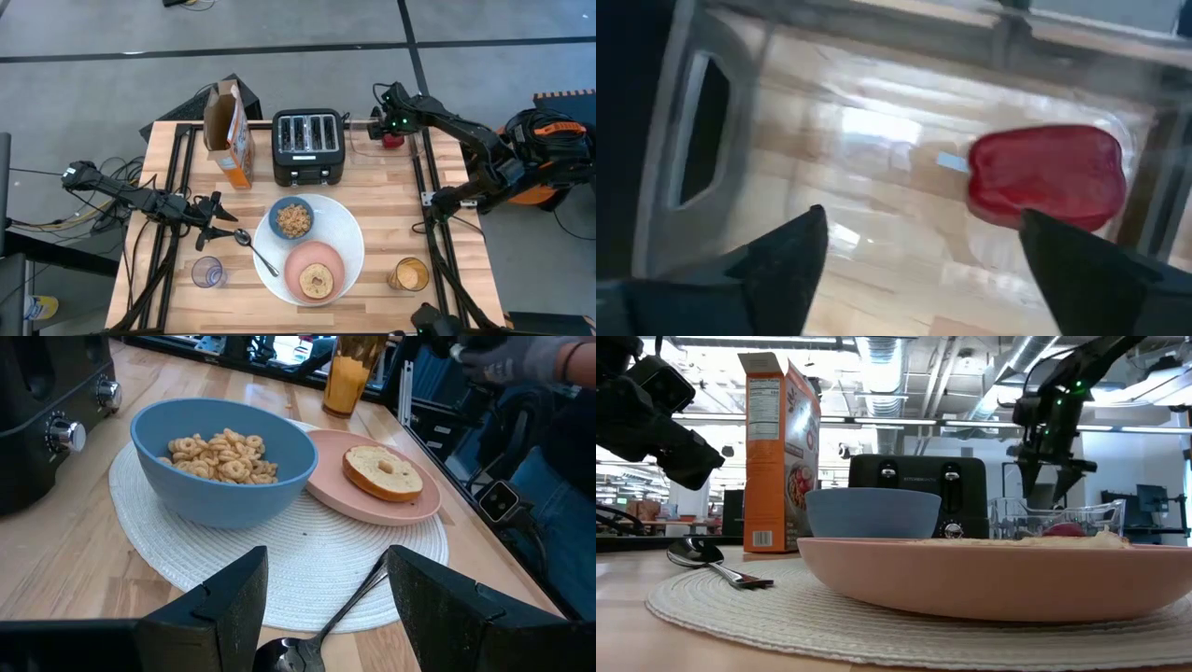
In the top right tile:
1. Does the extended centerline of the gripper come within 4 cm of the red fruit at (1046, 177)? (Y/N)
N
2. Along the approach direction, how far must the gripper still advance to reach the red fruit at (1046, 177)? No need to be exact.
6 cm
